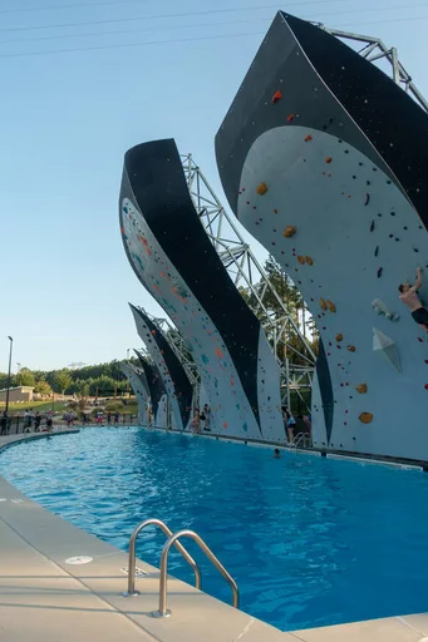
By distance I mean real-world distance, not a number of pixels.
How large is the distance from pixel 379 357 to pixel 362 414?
1.90m

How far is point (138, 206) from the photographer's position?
725 inches

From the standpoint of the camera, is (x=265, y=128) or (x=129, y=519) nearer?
(x=129, y=519)

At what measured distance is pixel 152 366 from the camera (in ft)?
118

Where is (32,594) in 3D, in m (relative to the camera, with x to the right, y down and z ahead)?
(-1.12, 1.69, 3.26)

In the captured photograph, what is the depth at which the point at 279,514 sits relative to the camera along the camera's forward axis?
295 inches

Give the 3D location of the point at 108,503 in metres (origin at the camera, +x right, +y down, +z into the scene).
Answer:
(-1.77, 3.06, 8.77)

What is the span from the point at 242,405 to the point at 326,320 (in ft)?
26.9

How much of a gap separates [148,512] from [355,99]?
7700 millimetres

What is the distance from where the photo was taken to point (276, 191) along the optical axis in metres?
11.6

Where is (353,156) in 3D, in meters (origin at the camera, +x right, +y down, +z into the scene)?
(2.63, -3.12, 9.62)

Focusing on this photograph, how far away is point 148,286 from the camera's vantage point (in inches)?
925

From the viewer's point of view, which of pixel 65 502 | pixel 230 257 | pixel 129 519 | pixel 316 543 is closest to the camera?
pixel 316 543

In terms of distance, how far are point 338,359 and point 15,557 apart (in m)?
9.98

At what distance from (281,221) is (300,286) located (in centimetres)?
190

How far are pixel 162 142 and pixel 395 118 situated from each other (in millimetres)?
10223

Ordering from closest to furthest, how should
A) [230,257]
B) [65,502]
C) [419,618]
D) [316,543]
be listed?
[419,618] < [316,543] < [65,502] < [230,257]

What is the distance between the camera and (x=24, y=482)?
11273 mm

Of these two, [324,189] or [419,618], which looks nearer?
[419,618]

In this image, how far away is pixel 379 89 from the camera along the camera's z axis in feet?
28.6

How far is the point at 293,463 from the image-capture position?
13.5 metres

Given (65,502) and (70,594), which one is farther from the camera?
(65,502)

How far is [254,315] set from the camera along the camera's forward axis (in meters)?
18.1
